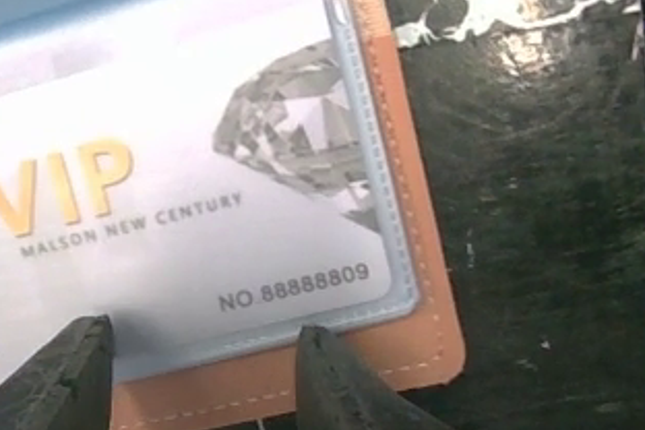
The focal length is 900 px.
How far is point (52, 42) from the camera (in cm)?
14.5
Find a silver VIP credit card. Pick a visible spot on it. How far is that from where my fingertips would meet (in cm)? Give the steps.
Where the fingertips would meet: at (198, 342), depth ≈ 14.9 cm
Silver VIP credit card: at (123, 166), depth ≈ 14.7 cm
Ahead = object depth - fingertip depth = 14.7 - 14.9 = -0.2 cm
Right of the fingertips ≈ -1.2 cm
Down from the fingertips ≈ -2.9 cm
Total distance = √(ahead² + right² + down²) = √((-0.2)² + (-1.2)² + (-2.9)²) = 3.1 cm
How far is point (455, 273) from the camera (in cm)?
15.3
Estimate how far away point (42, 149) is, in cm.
14.8
